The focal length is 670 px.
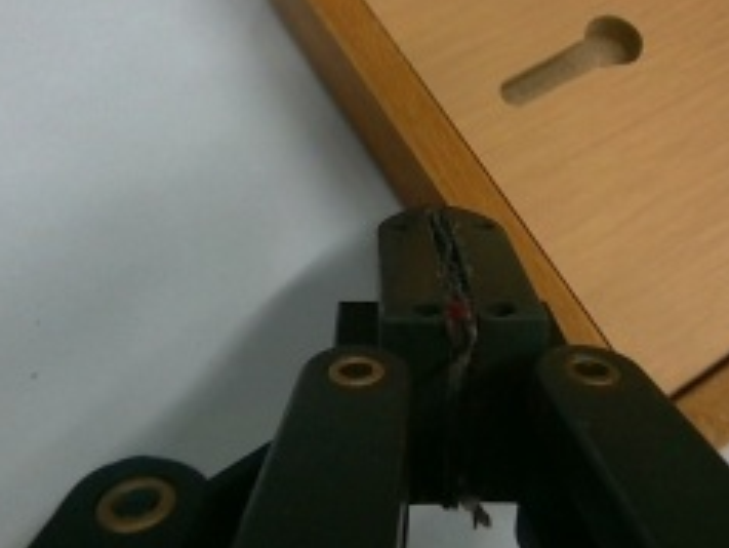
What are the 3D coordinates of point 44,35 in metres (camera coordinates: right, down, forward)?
(-0.062, -0.046, 0.127)

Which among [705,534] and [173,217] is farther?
[173,217]

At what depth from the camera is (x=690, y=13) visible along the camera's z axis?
0.123 m

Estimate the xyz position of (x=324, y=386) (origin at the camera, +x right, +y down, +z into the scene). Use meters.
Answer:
(-0.004, 0.010, 0.063)

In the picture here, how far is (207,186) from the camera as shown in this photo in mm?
120

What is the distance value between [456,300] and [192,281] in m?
0.056

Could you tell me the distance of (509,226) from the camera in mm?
101

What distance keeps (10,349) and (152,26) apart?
68 mm

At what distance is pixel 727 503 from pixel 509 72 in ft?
0.267

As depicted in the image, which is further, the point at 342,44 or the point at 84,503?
the point at 342,44

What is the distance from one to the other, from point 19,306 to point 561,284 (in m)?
0.085

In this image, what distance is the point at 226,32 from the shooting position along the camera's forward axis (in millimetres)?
133

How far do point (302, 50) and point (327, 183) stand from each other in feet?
0.096

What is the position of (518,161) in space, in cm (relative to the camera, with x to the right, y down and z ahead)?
(2.5, -1.8, 10.6)

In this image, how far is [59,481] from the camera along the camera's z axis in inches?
3.88

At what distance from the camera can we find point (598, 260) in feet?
0.331

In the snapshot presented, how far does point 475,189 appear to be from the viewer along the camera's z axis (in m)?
0.103

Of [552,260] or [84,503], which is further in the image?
[552,260]

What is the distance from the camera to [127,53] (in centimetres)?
12.8

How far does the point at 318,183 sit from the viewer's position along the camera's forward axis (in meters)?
0.123

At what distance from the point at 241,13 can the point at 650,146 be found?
0.084 meters
